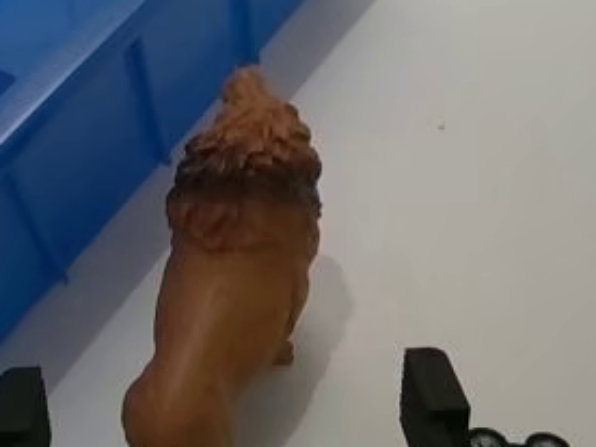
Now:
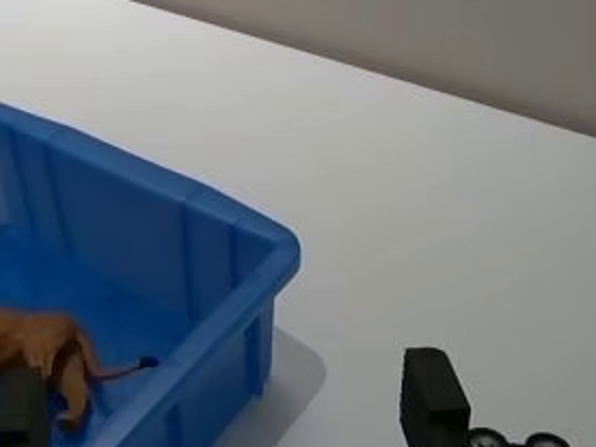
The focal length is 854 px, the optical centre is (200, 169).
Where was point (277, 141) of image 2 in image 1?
out of view
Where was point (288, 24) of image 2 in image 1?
out of view
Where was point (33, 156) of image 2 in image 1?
out of view
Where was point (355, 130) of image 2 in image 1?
out of view
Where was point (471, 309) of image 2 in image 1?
out of view
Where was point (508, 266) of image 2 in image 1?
out of view
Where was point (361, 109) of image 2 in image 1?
out of view
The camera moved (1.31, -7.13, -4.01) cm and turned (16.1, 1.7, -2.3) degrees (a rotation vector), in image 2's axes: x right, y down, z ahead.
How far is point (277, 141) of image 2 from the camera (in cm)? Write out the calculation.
Match in image 1: out of view, so can't triangulate
Depth: about 48.1 cm
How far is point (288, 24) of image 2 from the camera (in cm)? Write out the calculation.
Match in image 1: out of view, so can't triangulate
Depth: about 55.8 cm
